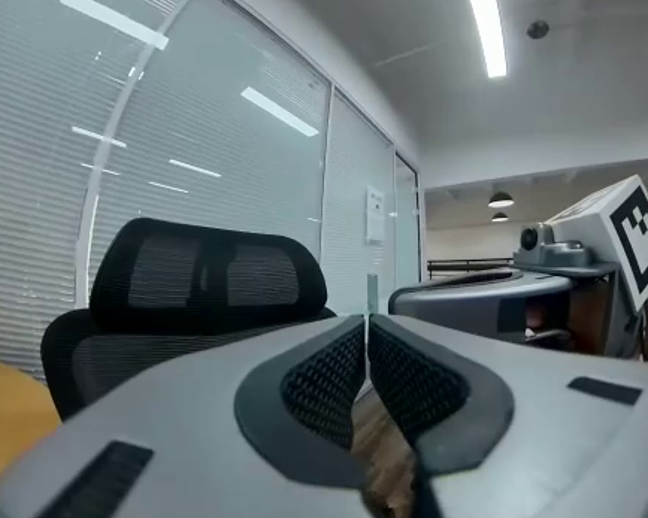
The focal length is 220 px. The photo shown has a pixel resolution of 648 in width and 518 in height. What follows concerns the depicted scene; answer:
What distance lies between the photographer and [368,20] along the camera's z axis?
1282mm

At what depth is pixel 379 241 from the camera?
1.867m

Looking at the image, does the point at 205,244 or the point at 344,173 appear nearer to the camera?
the point at 205,244

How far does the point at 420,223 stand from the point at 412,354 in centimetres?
302.8

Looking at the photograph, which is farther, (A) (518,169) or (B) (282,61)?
(A) (518,169)

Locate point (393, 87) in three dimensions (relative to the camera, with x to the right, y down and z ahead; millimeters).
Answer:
(740, -1948, 2000)

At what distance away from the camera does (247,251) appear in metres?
0.408

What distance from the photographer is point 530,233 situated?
4.88 inches

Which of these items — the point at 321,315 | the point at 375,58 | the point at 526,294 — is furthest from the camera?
the point at 375,58

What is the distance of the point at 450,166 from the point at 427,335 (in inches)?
125.18

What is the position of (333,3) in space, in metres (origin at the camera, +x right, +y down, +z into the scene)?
(-0.035, -2.145, 1.177)

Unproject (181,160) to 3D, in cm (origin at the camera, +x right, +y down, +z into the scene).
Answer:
(-54.5, -33.6, 74.0)

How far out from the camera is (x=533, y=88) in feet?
5.046

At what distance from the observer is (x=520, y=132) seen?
1.864 metres

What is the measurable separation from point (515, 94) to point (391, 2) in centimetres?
203.7

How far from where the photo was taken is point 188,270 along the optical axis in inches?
13.50

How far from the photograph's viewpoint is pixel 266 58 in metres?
0.921

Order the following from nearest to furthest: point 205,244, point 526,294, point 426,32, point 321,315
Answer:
point 526,294 → point 205,244 → point 321,315 → point 426,32

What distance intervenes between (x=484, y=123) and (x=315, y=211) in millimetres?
2738

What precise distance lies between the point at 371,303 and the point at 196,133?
1273 mm

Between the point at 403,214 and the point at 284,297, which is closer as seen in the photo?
the point at 284,297

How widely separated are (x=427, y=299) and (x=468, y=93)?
324.4 centimetres

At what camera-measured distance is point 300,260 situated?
415mm
